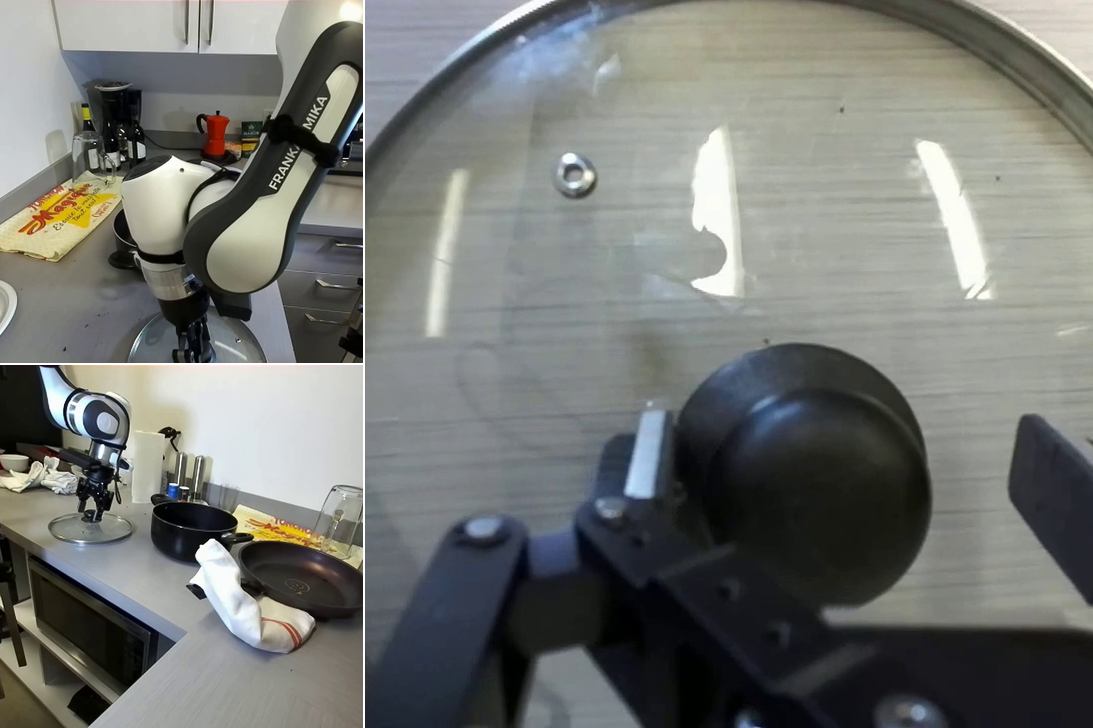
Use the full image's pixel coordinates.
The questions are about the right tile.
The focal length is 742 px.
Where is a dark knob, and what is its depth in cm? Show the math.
Location: (828, 477)
Edges: (699, 385), (921, 544)
Span in the image = sqrt((921 - 699)^2 + (544 - 385)^2) = 273 px
Actual span ≈ 6.0 cm
Distance = focal length * actual span / span in the image = 742 * 6.0 / 273 = 16.3 cm
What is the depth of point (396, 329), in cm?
19.3
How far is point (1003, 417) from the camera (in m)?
0.209
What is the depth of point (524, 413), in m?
0.198
